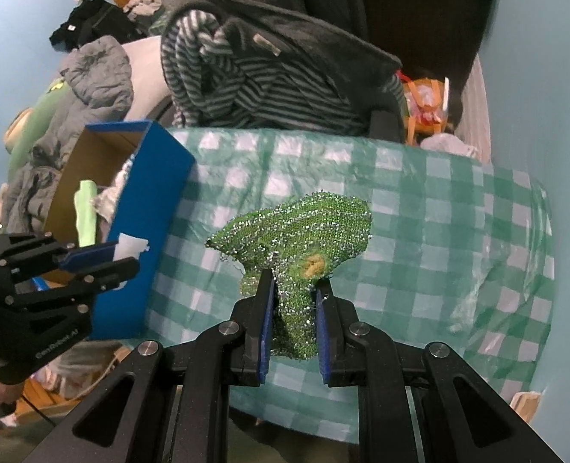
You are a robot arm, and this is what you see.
**how far is point (219, 104) from point (229, 73) in real life
In inches, please. Leave out the unit.**
3.1

**how far is point (450, 344) from point (390, 120) in real life
In inches, please. Leave out the unit.**
14.8

**how far is point (198, 278) from point (85, 114) in real life
In inches, please. Leave out the unit.**
38.9

**Relative to the camera, is point (219, 104) farther off than point (450, 344)?**
yes

**Depth reading at point (390, 120)? In inches, please. Leave out the unit.**
16.3

